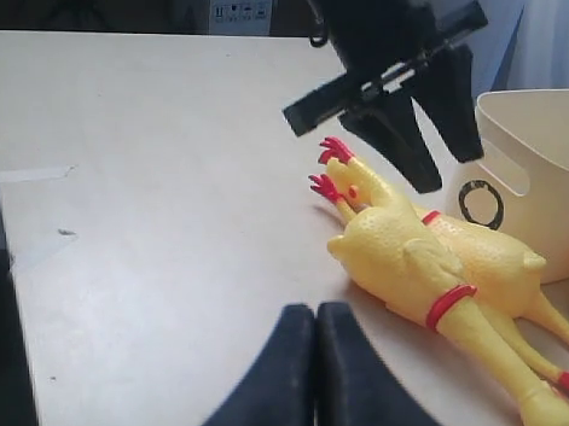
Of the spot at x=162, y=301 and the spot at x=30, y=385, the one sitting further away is the spot at x=162, y=301.
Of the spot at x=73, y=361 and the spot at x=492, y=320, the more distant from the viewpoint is the spot at x=492, y=320.
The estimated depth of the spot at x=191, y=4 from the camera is 1845 mm.
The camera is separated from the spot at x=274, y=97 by 868 mm.
